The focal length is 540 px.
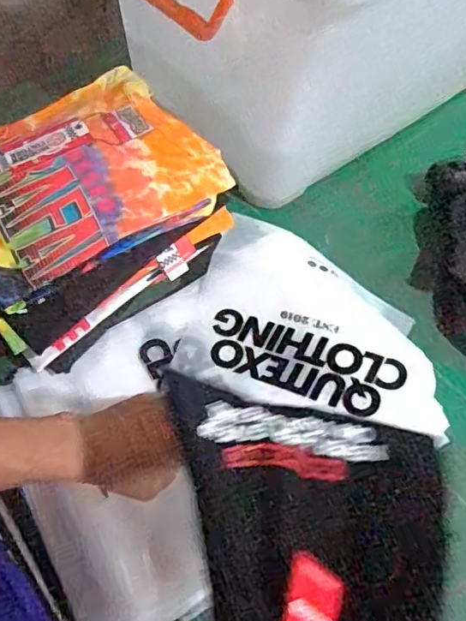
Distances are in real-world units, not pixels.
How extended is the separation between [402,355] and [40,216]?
38.5cm

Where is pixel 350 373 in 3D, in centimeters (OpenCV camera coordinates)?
(11.0, 5.9, 57.8)

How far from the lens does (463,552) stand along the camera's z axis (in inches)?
23.43

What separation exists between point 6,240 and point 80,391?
0.603ft

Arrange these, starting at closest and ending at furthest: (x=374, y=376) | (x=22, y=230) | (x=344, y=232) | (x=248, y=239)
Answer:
(x=22, y=230)
(x=374, y=376)
(x=248, y=239)
(x=344, y=232)

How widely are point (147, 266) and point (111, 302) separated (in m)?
0.06

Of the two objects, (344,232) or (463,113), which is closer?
(344,232)

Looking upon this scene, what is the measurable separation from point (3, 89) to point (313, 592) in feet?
5.10

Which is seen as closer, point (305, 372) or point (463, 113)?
point (305, 372)

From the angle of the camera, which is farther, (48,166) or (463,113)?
(463,113)

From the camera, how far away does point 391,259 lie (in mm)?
731

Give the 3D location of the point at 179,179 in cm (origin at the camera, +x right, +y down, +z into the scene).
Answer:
(-5.8, -13.7, 54.8)

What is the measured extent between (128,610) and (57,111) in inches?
20.52

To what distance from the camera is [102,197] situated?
1.705 feet

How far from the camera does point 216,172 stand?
1.874 feet

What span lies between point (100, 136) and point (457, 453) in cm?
49.2

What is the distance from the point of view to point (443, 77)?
802 mm

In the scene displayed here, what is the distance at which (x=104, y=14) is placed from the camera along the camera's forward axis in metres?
1.54

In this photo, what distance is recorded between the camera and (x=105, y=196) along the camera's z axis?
521 mm

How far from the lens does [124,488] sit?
17.91 inches

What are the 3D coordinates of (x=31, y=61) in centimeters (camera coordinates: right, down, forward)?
(-58.8, -72.9, 143.7)

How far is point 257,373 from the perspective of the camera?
59.2 centimetres

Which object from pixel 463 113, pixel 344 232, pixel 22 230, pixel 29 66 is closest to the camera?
pixel 22 230
